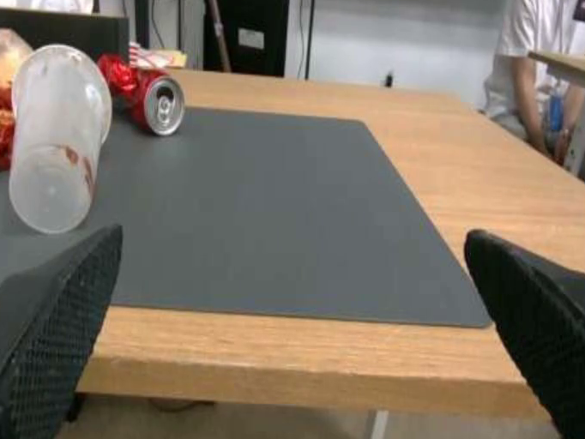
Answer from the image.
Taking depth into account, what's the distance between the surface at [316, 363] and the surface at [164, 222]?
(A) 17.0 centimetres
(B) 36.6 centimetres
A
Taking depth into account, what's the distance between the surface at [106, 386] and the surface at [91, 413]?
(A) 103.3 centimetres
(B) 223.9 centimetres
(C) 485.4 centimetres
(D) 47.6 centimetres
A
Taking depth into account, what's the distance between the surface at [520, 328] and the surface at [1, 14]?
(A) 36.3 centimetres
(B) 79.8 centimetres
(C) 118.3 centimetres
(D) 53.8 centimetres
B
